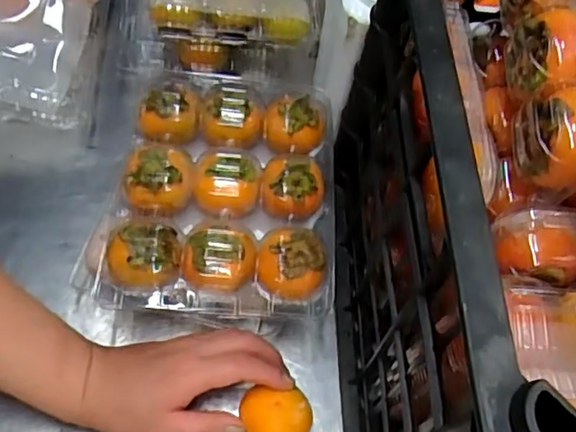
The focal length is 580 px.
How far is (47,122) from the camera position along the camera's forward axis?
0.54m

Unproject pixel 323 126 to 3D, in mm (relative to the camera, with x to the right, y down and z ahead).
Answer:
(32, -79, 508)

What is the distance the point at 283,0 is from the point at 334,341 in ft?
1.08

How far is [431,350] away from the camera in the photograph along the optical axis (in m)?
0.29

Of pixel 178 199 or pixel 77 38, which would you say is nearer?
pixel 178 199

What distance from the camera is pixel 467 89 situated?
0.34 meters

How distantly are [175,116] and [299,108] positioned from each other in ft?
0.35

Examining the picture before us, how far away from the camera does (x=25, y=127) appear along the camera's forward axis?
548mm

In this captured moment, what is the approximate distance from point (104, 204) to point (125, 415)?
205mm

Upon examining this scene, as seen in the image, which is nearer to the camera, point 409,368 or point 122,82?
point 409,368

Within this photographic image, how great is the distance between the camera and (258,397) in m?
0.42

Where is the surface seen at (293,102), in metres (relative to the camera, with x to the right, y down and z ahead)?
(0.005, -0.100, 0.509)

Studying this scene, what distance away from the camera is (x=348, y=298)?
1.708ft

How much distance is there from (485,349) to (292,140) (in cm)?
32.6

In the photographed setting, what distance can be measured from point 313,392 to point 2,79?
37.8cm

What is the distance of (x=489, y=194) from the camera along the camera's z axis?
330 millimetres

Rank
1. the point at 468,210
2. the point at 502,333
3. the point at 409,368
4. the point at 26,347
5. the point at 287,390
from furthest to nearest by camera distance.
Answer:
1. the point at 287,390
2. the point at 26,347
3. the point at 409,368
4. the point at 468,210
5. the point at 502,333

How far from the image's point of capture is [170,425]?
406 millimetres

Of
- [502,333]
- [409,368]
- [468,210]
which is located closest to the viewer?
[502,333]

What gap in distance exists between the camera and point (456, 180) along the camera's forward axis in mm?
243

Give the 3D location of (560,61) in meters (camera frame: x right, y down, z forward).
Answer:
(0.151, -0.086, 0.311)

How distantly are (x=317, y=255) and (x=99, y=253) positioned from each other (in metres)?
0.17

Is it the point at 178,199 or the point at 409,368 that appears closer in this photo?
the point at 409,368
